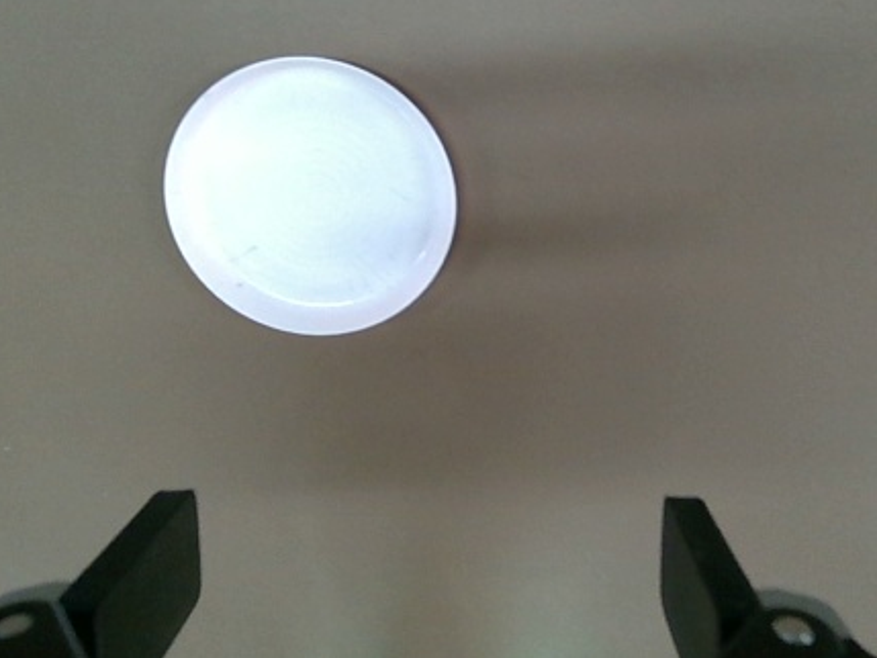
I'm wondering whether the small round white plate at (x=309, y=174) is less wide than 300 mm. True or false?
True.
